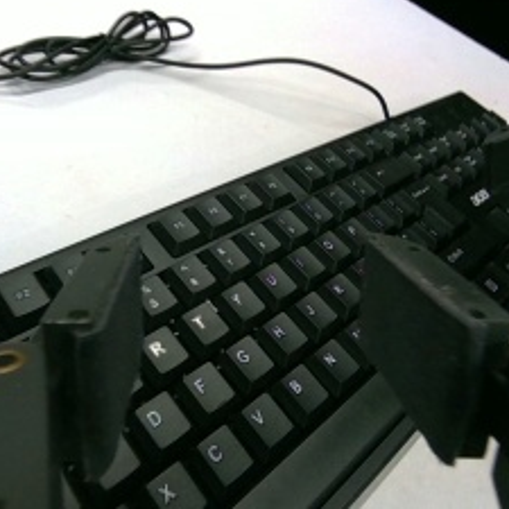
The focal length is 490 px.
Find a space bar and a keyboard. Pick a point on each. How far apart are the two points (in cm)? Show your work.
Space bar: pixel (304, 480), depth ≈ 15.0 cm
Keyboard: pixel (270, 426), depth ≈ 15.7 cm
Gap in the image plane ≈ 1.7 cm
Depth gap = 15.7 - 15.0 = 0.7 cm
Straight-line distance = √(gap in the image plane² + depth gap²) = √(1.7² + 0.7²) = 1.8 cm
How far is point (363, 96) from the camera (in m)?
0.369
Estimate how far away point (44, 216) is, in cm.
21.7
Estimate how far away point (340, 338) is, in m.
0.188
